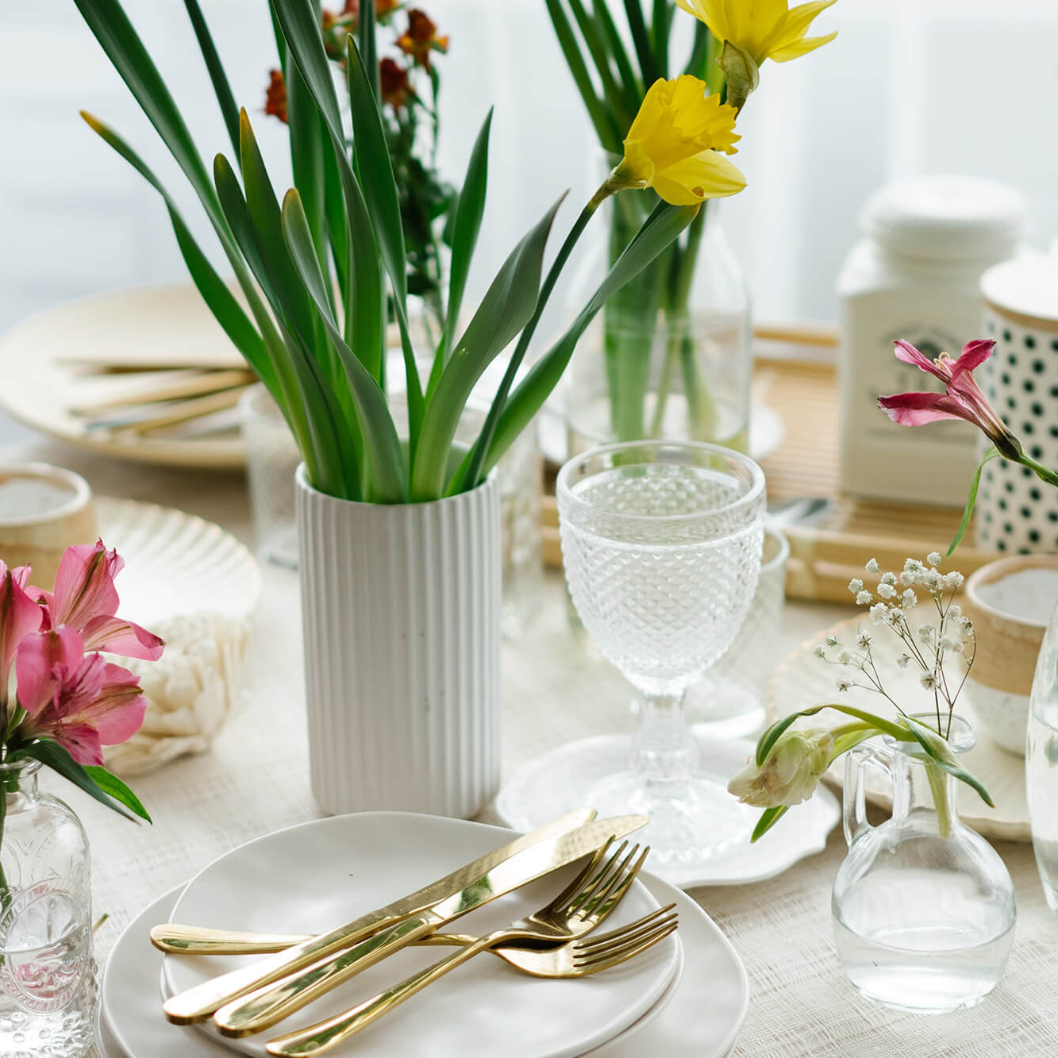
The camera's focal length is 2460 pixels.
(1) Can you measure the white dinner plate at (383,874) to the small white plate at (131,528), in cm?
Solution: ~42.1 centimetres
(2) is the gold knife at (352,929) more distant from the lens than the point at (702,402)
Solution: Nope
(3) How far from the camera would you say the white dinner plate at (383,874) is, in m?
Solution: Somewhere near 0.932 metres.
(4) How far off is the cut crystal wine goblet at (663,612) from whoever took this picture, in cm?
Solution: Looks like 97.7 centimetres.
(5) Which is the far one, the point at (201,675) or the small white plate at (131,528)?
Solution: The small white plate at (131,528) is more distant.
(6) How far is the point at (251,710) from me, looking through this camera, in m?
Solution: Estimated at 1.140 metres.
